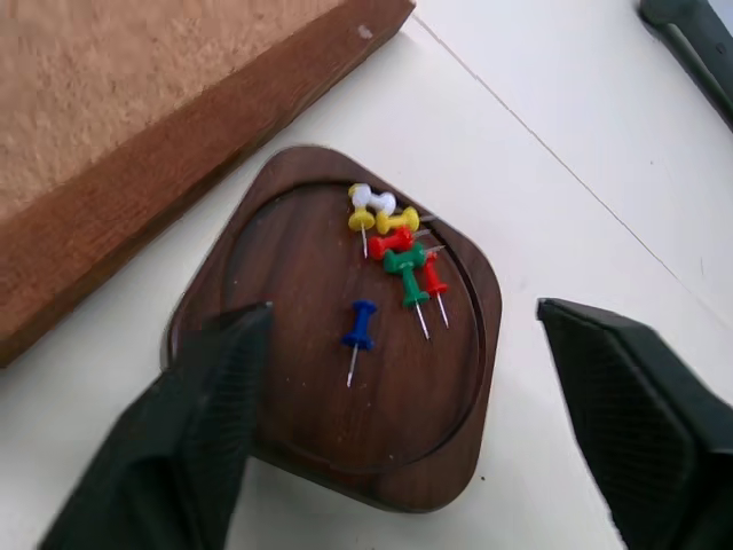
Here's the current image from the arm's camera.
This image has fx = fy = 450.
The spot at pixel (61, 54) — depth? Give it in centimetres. 11.2 centimetres
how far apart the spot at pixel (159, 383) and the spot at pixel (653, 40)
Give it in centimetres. 51.1 centimetres
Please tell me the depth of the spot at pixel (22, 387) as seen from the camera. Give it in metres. 0.096 metres
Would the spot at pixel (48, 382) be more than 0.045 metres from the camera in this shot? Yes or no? Yes
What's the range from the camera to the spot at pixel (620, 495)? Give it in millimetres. 72 millimetres
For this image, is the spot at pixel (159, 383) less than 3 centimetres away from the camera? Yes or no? No
